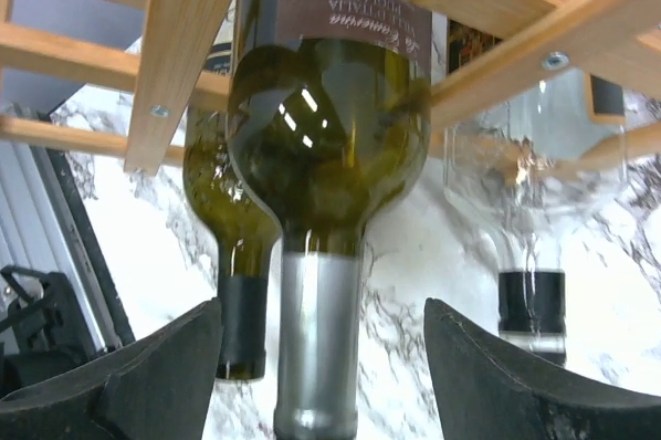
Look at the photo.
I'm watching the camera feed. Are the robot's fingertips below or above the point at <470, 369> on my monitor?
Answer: above
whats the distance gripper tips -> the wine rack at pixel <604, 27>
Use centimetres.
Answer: 11.8
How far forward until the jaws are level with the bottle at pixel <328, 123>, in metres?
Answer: 0.033
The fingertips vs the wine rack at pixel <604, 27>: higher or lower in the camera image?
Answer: lower
